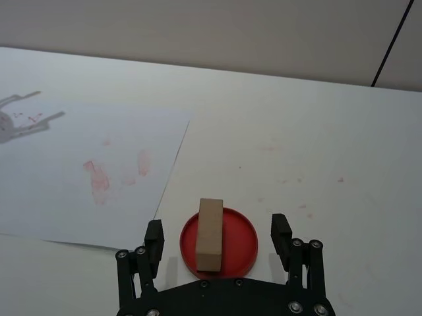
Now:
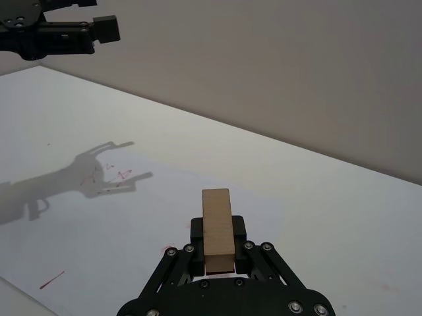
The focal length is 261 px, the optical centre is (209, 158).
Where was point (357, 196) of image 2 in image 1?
[251, 95]
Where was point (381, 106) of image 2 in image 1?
[257, 13]
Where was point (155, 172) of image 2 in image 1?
[66, 111]
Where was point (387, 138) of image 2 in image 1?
[268, 42]
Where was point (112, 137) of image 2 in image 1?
[16, 90]
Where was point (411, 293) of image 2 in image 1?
[287, 148]
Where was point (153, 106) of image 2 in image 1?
[56, 57]
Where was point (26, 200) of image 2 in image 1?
out of view
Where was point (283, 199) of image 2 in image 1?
[189, 108]
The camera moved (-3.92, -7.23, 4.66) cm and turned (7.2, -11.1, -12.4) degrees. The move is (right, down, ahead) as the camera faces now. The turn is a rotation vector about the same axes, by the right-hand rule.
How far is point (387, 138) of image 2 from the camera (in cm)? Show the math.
Same point in image 1: (268, 42)
Lens distortion: small
Corrected for the turn = (268, 42) rotated by (-7.2, 11.1, 12.4) degrees = (341, 93)
Shift in x = 341 − 387 = -46 px
Pixels from centre = 341 − 209 = 132 px
Depth = (focal length × move right − pixels from centre × move ahead) ÷ shift = (261 × (-3.92) − 132 × 4.66) ÷ (-46) = (-1023.12 − 615.12) ÷ (-46) = -1638.24 ÷ (-46) = 35.6 cm
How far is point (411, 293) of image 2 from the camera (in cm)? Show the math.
Same point in image 1: (287, 148)
Lens distortion: small
Corrected for the turn = (287, 148) rotated by (-7.2, 11.1, 12.4) degrees = (343, 206)
Shift in y = 206 − 293 = -87 px
Pixels from centre = 206 − 158 = 48 px
Depth = (focal length × move down − pixels from centre × move ahead) ÷ shift = (261 × (-7.23) − 48 × 4.66) ÷ (-87) = (-1887.03 − 223.68) ÷ (-87) = -2110.71 ÷ (-87) = 24.3 cm
